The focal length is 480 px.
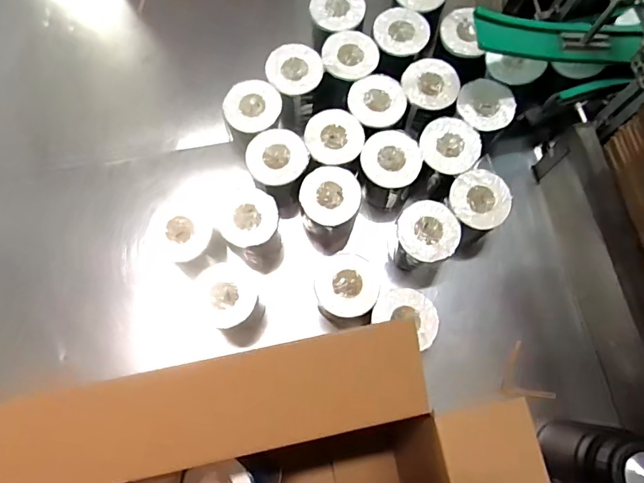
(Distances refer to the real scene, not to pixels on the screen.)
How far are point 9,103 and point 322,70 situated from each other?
56.7 cm

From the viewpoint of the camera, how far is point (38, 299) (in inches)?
35.18

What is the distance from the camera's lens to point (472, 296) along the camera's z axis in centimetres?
77.2

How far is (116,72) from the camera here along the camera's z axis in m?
0.903

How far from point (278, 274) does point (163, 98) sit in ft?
1.428

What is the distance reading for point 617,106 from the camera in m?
0.691

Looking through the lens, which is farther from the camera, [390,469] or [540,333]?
[540,333]

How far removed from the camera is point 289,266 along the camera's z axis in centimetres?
82.3

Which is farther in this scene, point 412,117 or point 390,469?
point 412,117

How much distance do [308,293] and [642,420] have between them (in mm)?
521

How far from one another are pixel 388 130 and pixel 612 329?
1.456 ft

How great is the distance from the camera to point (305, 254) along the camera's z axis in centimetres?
82.4

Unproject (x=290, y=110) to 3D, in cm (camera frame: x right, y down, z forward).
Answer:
(-5.1, -21.6, 78.4)

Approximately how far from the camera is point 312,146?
0.735 meters

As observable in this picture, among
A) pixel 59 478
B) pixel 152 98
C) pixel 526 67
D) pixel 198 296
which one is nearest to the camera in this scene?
pixel 59 478

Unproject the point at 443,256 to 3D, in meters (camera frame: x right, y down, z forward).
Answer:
(0.178, 0.022, 0.695)

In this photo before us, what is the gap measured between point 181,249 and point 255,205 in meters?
0.126

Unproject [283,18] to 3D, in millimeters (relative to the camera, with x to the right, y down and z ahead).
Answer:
(-82, -468, 996)

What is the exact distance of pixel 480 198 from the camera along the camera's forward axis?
71.7 centimetres

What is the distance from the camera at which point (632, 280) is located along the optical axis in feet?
2.120

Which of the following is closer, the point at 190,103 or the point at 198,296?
the point at 198,296

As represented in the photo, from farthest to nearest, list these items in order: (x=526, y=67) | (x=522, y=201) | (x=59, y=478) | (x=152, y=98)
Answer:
(x=152, y=98)
(x=522, y=201)
(x=526, y=67)
(x=59, y=478)

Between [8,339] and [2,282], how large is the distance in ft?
0.356
